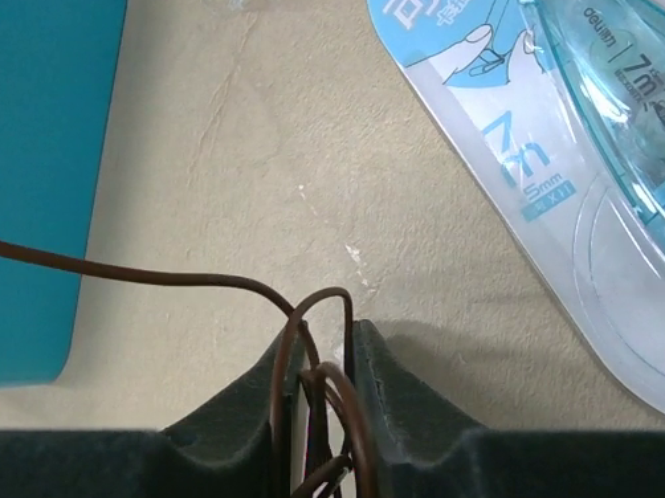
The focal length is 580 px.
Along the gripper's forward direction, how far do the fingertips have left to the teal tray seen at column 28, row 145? 8.9 centimeters
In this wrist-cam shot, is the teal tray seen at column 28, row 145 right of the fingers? No
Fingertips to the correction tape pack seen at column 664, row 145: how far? 8.6 centimeters
